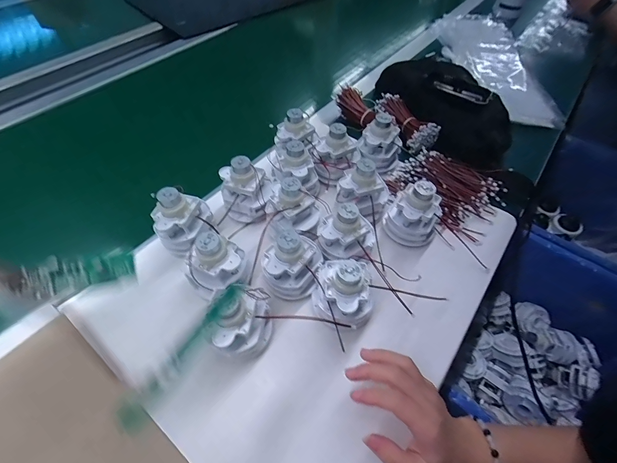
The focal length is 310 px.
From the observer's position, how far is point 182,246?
37.6 cm

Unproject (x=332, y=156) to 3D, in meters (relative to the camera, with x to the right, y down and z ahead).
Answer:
(0.034, -0.107, 0.435)

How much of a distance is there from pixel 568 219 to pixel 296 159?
0.998 m

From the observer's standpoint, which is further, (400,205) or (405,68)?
(405,68)

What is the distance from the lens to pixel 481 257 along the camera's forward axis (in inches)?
15.77

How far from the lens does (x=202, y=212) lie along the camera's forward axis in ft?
1.285

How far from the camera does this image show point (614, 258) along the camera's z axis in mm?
1007

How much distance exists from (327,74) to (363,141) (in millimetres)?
1055

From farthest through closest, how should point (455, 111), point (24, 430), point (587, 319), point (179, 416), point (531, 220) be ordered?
point (531, 220), point (587, 319), point (455, 111), point (24, 430), point (179, 416)

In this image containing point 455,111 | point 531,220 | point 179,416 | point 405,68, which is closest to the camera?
point 179,416

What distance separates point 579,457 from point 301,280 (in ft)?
1.019

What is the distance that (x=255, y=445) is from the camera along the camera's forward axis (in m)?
0.286

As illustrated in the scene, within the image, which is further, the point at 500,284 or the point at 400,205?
the point at 500,284

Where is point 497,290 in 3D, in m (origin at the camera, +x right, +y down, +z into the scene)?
(0.491, 0.153, 0.795)

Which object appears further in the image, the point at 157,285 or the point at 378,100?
the point at 378,100

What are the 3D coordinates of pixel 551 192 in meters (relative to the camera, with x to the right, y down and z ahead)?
(0.767, -0.122, 0.964)

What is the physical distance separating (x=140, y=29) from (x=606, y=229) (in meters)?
1.501

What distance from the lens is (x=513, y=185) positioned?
19.09 inches

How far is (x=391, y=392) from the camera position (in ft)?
0.859

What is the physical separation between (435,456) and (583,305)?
65.4 cm

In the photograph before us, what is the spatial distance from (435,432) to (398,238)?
0.223m

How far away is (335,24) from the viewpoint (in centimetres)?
114.9

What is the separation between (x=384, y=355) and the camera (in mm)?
284
